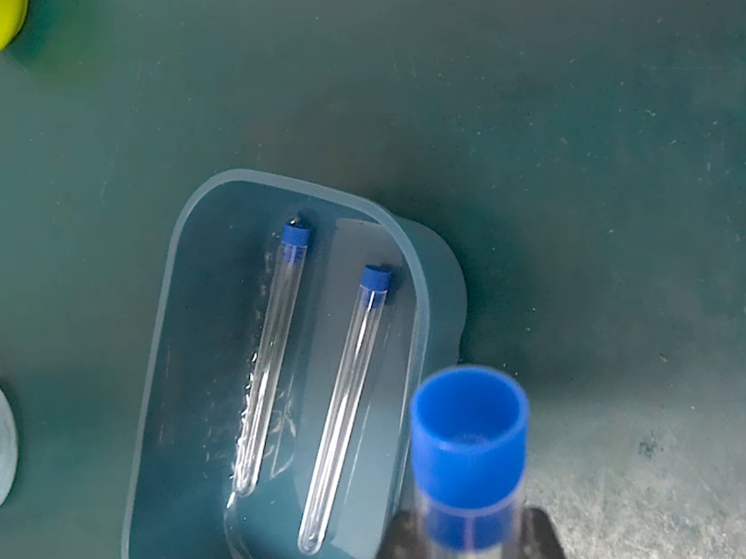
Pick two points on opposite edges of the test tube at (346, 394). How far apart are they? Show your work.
True size: about 16.6 cm
Edge pixels: (306, 554), (378, 268)
Apparent size = sqrt((378 - 306)^2 + (554 - 268)^2) = 295 px
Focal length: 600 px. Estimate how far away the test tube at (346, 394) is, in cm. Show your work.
Distance = focal length * true size / apparent size = 600 * 16.6 / 295 = 33.8 cm
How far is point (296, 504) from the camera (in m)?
0.357
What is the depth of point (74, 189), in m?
0.478
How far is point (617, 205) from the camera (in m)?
0.285
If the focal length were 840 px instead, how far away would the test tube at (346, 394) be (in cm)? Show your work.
Distance = focal length * true size / apparent size = 840 * 16.6 / 295 = 47.3 cm
